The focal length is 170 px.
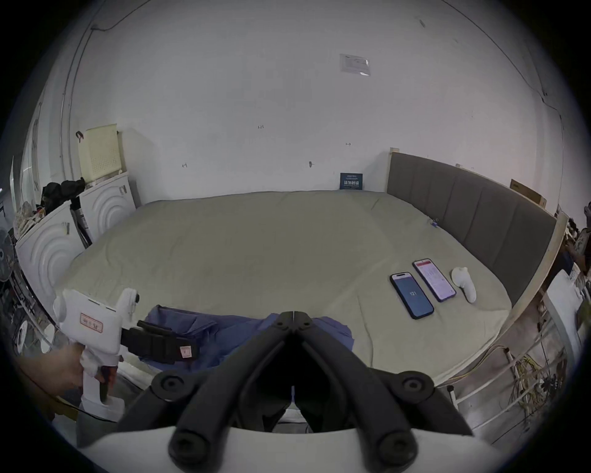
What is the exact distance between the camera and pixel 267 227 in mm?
701

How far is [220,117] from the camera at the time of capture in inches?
38.33

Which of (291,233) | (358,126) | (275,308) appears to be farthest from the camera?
(358,126)

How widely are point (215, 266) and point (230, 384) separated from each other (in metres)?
0.50

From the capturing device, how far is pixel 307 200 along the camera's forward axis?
997mm

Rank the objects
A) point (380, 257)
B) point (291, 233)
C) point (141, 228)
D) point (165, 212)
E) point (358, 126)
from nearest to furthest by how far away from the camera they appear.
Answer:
point (380, 257)
point (291, 233)
point (141, 228)
point (165, 212)
point (358, 126)

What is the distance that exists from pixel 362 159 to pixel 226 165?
3.288 ft

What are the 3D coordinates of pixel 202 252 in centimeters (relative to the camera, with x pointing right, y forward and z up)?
(-32.2, 54.9, -5.6)

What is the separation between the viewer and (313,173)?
3.964 feet

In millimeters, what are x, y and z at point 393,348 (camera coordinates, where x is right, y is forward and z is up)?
(194, 265, -221)

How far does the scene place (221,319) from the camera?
32.2cm

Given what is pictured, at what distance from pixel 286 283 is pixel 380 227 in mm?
465

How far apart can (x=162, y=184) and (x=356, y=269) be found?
1.60 metres

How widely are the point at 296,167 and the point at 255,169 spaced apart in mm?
301

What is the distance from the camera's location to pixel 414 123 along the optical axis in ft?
3.22

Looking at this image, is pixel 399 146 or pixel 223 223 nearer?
pixel 223 223

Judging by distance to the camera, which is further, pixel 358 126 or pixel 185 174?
pixel 185 174

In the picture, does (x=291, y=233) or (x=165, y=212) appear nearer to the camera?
(x=291, y=233)

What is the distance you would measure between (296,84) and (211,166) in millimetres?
857

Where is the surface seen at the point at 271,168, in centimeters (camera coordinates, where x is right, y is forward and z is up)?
(-16.9, 118.3, 48.5)

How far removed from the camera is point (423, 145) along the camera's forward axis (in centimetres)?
106.9

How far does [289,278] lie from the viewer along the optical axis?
45.2cm

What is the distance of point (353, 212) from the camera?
810 millimetres
